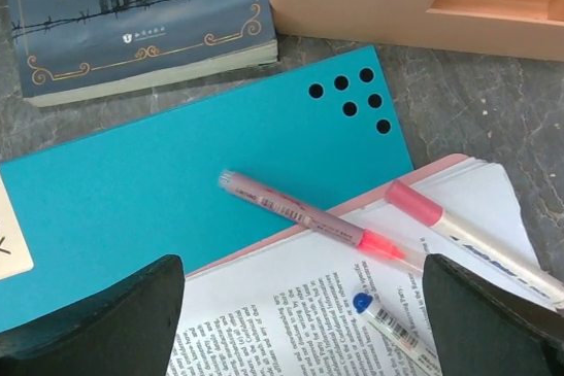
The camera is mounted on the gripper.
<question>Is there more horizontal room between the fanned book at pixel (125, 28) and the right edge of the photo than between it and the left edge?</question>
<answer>yes</answer>
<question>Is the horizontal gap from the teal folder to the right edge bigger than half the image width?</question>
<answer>yes</answer>
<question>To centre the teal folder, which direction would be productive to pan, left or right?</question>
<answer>left</answer>
